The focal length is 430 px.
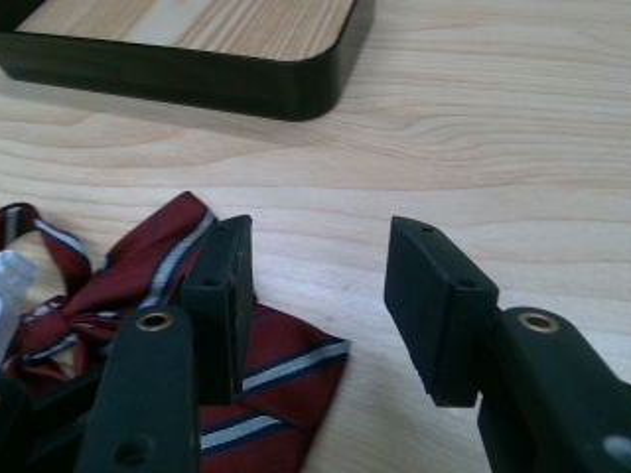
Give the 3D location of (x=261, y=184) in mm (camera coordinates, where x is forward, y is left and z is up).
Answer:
(169, 22, 21)

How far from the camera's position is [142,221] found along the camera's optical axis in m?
0.154

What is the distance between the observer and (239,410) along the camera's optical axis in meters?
0.120

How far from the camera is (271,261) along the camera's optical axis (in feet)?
0.492

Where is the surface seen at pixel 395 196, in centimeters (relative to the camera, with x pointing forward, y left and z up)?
(16.2, -2.9, 1.5)

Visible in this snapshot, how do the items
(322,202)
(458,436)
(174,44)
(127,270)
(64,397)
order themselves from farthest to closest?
(174,44), (322,202), (127,270), (458,436), (64,397)

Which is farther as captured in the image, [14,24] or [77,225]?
[14,24]

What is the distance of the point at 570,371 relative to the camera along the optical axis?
0.061 metres

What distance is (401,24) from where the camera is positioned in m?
0.219

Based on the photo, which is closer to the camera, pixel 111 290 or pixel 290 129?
pixel 111 290

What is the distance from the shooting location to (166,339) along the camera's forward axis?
0.064 metres

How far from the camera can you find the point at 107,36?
0.220m

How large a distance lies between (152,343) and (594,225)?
0.485 ft

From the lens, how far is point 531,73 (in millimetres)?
192

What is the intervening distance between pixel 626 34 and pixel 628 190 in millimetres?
92

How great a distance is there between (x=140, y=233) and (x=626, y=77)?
205 mm

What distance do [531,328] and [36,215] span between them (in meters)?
0.167

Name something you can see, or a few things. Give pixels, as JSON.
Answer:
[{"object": "bow tie", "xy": [115, 286]}]
